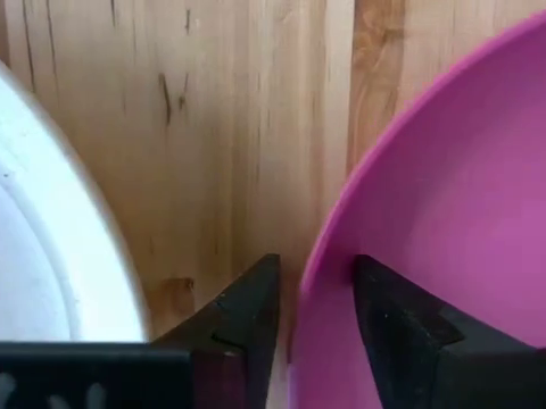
Relative to the camera, is the surface at x=71, y=227 nearer than the surface at x=419, y=257? (yes/no)
yes
How far into the scene is the off-white plate located at x=0, y=227, counting from the camera?
98 millimetres
Looking at this photo, what's the depth of the surface at x=535, y=88?
98 millimetres
From the camera, how far is the surface at x=174, y=222?
105 millimetres
how far away is the surface at x=102, y=56 from the camera in this shot
96 millimetres
So how far is the surface at x=174, y=222 from the off-white plate located at x=0, y=227?
44 millimetres
